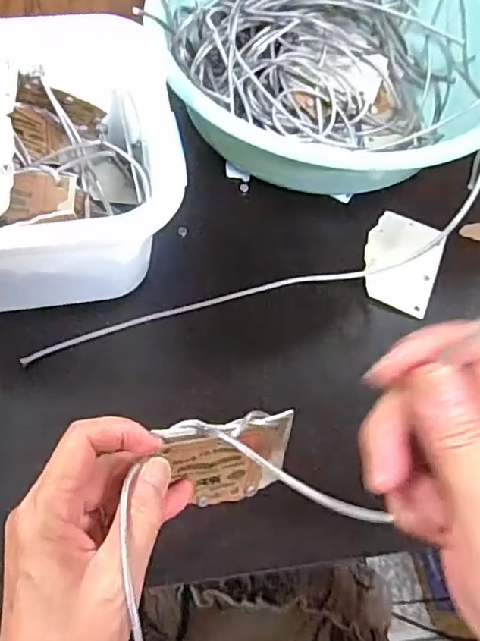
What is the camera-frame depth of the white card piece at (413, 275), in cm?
44.8
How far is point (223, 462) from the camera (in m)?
0.31
